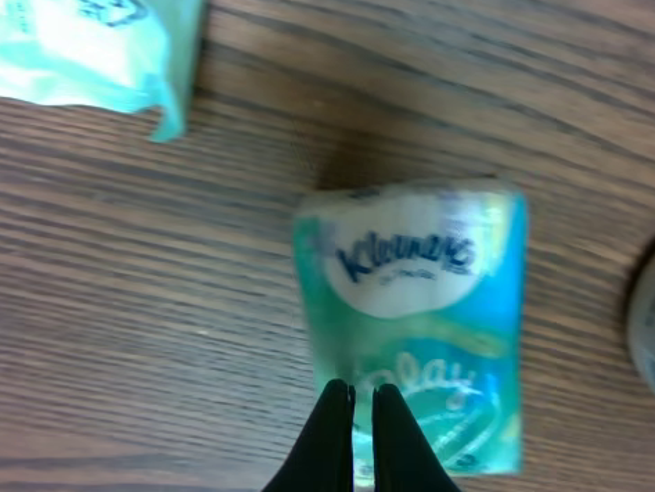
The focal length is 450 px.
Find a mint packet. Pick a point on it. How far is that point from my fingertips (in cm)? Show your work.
Where the fingertips would meet: pixel (374, 405), depth ≈ 9.5 cm
Mint packet: pixel (411, 248), depth ≈ 9.4 cm
Forward = object depth - fingertip depth = 9.4 - 9.5 = -0.1 cm
Right of the fingertips ≈ 0.8 cm
Down from the fingertips ≈ -3.3 cm
Straight-line distance = √(forward² + right² + down²) = √((-0.1)² + 0.8² + (-3.3)²) = 3.4 cm
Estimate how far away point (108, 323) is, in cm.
12.7
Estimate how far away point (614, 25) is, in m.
0.11
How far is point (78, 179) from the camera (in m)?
0.11
